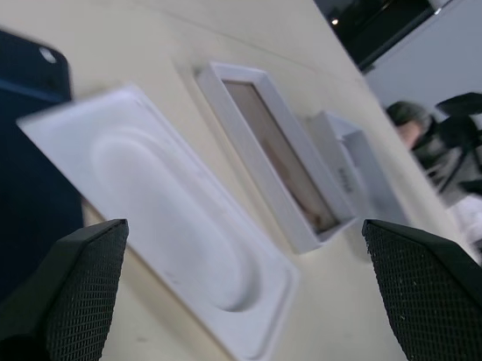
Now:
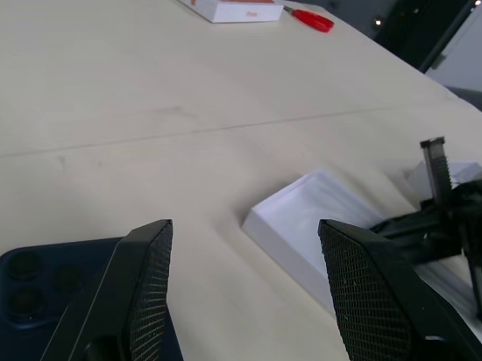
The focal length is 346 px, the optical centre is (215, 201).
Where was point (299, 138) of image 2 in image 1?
[234, 50]
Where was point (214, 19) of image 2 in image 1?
out of view
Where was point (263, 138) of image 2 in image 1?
[203, 33]
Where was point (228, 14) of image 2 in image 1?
out of view
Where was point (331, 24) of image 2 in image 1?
out of view
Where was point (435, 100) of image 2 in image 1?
[352, 83]
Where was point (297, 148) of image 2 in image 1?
[230, 56]
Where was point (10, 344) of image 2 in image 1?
out of view
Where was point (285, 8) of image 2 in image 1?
out of view
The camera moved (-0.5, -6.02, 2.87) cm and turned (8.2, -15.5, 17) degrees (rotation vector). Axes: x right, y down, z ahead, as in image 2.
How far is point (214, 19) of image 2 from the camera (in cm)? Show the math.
Match in image 1: out of view, so can't triangulate
Depth ≈ 50.0 cm
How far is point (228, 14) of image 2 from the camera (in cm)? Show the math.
Match in image 1: out of view, so can't triangulate
Depth ≈ 51.7 cm
